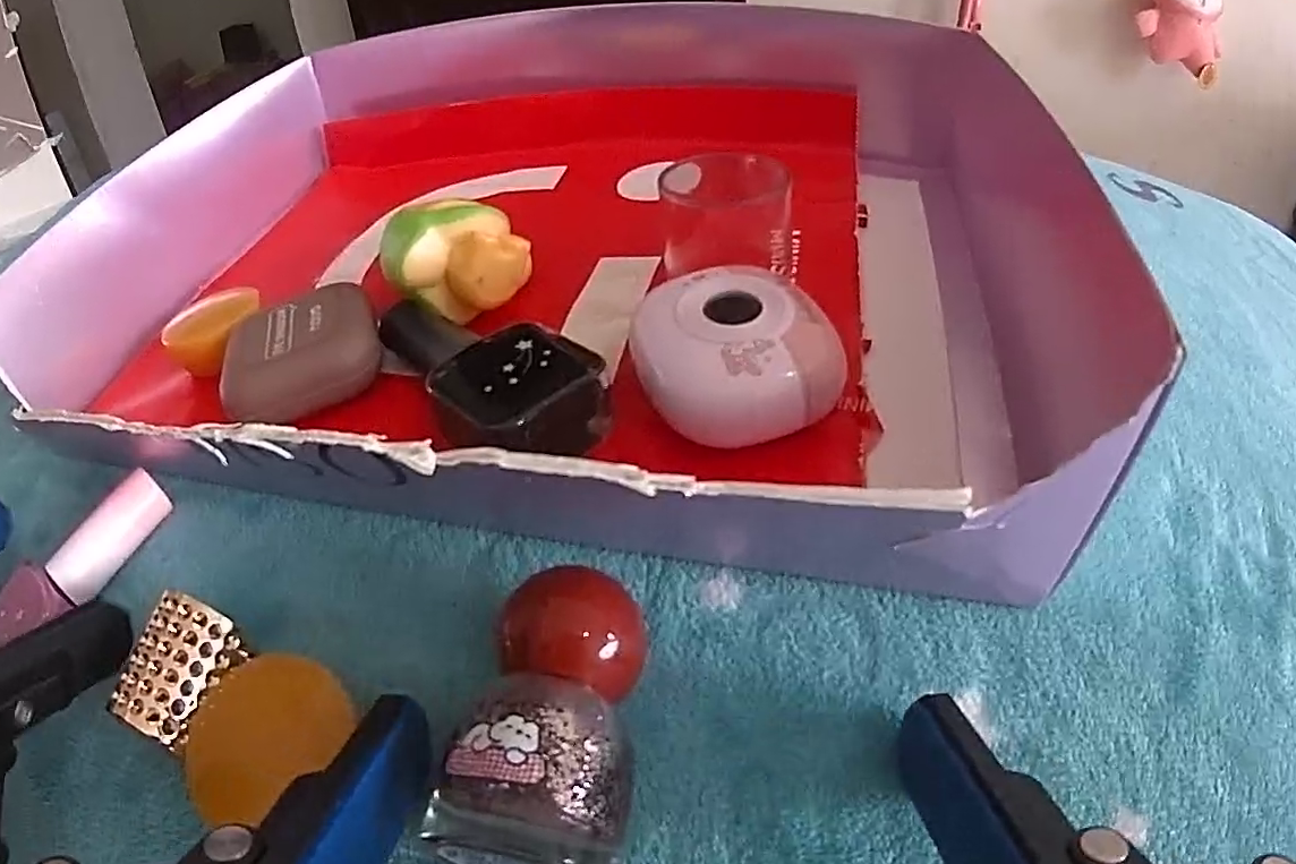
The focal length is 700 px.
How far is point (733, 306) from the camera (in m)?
0.15
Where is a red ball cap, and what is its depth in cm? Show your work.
Position in the image: (573, 623)
Endpoints: (504, 607), (646, 648)
Apparent size = √((646 − 504)² + (648 − 607)²) = 148 px
Actual size ≈ 2.5 cm
Depth = focal length × actual size ÷ apparent size = 700 × 2.5 ÷ 148 = 11.8 cm
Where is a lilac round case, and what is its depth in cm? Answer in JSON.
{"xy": [736, 357], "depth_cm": 14.4}
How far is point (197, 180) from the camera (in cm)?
22.5
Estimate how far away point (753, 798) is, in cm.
11.3
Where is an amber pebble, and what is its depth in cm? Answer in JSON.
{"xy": [276, 720], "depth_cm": 10.7}
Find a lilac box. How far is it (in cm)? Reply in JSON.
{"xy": [1020, 332], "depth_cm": 16.0}
